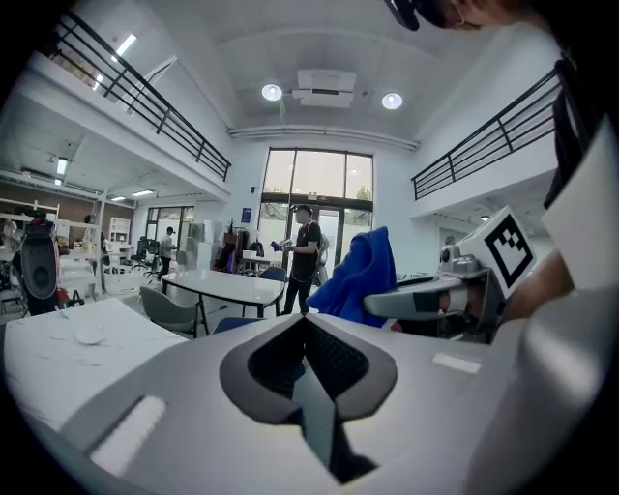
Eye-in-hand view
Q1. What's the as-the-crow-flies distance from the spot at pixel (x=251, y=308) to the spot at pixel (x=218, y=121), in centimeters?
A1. 531.2 centimeters.

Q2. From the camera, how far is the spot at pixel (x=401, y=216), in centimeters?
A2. 397.7 centimeters.

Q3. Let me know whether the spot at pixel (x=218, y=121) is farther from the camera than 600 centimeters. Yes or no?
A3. No.

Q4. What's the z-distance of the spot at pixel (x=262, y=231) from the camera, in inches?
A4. 176.4 inches.

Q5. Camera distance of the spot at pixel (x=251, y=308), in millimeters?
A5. 2401 millimeters.

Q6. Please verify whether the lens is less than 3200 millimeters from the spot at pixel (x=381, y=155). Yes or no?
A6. No.

